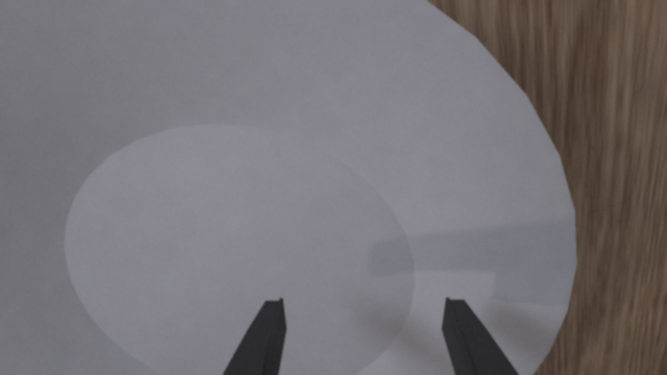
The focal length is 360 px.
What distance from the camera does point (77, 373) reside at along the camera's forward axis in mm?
180

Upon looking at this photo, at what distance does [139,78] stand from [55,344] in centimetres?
14.2

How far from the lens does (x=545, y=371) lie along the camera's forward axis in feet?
0.620

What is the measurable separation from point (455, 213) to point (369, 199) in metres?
0.032

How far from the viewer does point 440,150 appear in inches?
4.78

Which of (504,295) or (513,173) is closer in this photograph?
(513,173)

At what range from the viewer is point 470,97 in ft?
0.353

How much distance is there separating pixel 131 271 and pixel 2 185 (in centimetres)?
5.6

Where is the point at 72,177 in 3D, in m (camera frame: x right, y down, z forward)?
(-0.099, -0.004, 0.137)

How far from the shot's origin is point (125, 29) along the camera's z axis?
4.13 inches

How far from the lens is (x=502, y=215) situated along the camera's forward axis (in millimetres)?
129

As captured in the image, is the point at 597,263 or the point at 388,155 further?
the point at 597,263

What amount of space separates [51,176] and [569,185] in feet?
0.646

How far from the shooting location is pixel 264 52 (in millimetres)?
109

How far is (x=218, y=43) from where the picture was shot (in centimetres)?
10.8

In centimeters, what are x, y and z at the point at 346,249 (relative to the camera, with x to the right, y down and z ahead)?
(0.5, 2.6, 15.1)

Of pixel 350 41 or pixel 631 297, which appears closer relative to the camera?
pixel 350 41
